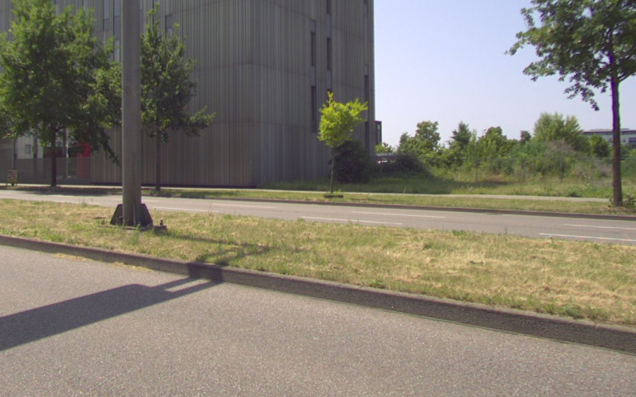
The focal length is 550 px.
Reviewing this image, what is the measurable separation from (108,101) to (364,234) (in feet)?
95.7

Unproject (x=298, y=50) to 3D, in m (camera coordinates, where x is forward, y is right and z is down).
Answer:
(38.77, -1.41, -10.19)

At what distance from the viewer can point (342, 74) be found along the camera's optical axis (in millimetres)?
44233

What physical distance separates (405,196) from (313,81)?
17.6m

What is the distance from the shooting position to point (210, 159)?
3599 cm

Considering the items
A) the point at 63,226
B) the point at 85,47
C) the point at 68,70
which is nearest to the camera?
the point at 63,226

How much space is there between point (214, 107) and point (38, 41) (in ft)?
37.2

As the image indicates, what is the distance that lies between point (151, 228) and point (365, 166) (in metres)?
27.7

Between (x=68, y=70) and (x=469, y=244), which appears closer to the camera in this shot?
(x=469, y=244)

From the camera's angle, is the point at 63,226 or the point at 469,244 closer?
the point at 469,244

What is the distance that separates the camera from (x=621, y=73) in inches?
704

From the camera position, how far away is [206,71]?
35.8 meters

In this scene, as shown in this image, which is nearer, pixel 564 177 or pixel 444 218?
pixel 444 218

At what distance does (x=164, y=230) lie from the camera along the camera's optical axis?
925 centimetres

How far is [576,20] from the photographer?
1778 cm

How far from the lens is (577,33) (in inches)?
647

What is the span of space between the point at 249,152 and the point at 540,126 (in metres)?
59.7

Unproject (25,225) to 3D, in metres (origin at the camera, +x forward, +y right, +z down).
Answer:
(9.84, -5.44, 0.51)

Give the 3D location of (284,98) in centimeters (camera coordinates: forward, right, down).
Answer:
(3732, -232, -661)

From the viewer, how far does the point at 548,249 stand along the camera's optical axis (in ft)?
25.5

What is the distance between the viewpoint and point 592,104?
19.7m

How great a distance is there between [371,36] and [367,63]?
2.55 metres

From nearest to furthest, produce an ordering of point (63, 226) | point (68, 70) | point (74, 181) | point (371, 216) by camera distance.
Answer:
point (63, 226)
point (371, 216)
point (68, 70)
point (74, 181)
